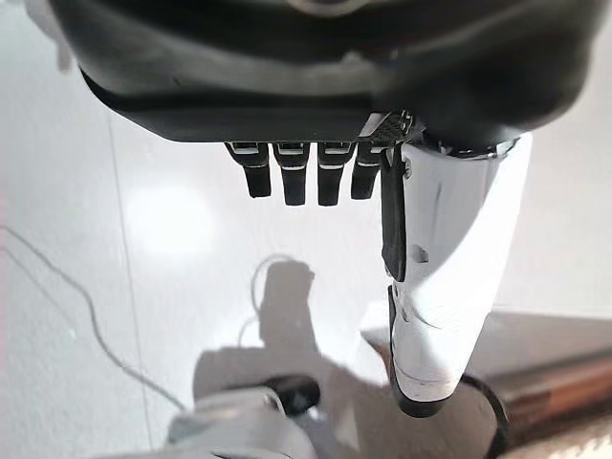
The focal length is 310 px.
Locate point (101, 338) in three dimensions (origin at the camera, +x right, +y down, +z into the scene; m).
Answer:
(-0.377, 0.200, 0.551)

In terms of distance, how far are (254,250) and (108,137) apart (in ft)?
1.158

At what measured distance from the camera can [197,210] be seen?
56.9cm

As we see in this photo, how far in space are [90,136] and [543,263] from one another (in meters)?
0.883

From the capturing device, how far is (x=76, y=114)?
597mm

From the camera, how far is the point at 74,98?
60.1 cm

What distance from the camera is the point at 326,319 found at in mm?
556

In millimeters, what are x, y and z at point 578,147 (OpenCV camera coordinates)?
(503, -148, 592)

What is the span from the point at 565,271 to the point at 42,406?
950mm

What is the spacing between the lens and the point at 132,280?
55.7 centimetres

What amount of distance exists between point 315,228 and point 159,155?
32.2 centimetres

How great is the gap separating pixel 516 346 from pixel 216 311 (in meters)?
0.532

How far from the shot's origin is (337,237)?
565 millimetres

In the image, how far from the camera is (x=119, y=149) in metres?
0.585

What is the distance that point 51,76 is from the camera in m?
0.607

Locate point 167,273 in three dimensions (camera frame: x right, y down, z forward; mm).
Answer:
(-263, 88, 559)

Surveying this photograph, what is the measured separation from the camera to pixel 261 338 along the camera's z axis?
0.551m

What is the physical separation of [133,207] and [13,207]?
226 mm
